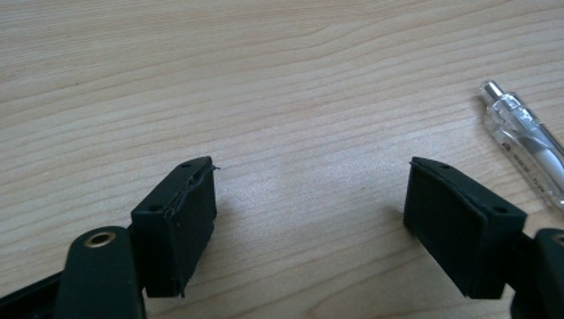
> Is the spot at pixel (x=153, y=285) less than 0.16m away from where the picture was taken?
yes
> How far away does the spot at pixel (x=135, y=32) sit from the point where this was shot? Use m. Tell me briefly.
That's 0.154m.
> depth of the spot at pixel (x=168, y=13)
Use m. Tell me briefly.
The depth is 0.162m.
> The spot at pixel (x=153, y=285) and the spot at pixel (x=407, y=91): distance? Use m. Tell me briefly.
Approximately 0.127m.
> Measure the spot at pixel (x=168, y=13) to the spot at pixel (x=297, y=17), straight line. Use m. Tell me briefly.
I'd say 0.073m.
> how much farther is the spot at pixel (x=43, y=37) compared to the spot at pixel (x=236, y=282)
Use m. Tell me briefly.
Looks like 0.058m.
